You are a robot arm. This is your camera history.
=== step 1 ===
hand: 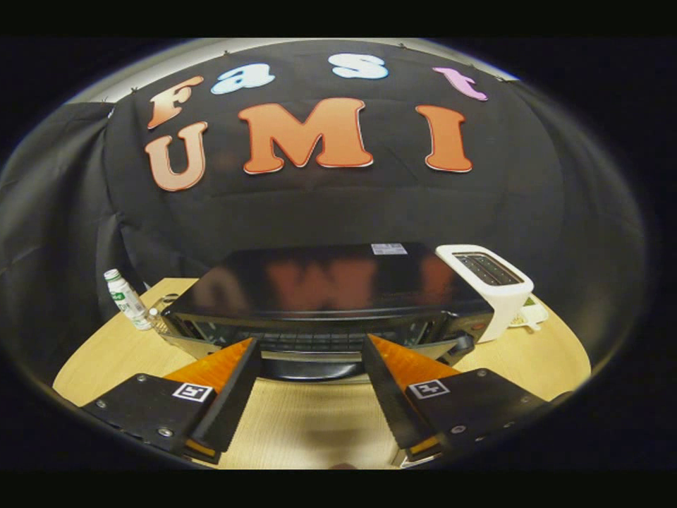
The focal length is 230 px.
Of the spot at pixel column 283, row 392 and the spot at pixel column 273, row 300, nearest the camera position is the spot at pixel column 273, row 300.
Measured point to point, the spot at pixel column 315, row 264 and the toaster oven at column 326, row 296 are 0.098 m apart.
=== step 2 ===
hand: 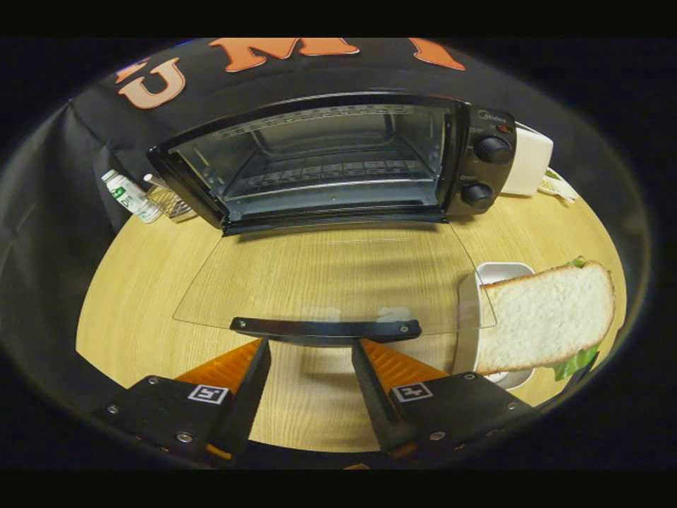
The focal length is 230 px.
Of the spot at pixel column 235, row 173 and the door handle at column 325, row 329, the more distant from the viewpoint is the spot at pixel column 235, row 173.
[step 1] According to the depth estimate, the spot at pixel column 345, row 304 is 0.239 m from the camera.
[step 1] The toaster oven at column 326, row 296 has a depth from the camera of 0.255 m.
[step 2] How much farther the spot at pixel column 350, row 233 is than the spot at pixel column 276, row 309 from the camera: 0.048 m.
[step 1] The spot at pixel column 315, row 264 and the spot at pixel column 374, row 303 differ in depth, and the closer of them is the spot at pixel column 374, row 303.
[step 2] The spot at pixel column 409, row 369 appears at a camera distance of 0.097 m.
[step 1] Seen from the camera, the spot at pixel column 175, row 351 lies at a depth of 0.370 m.
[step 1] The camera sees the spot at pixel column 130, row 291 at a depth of 0.384 m.
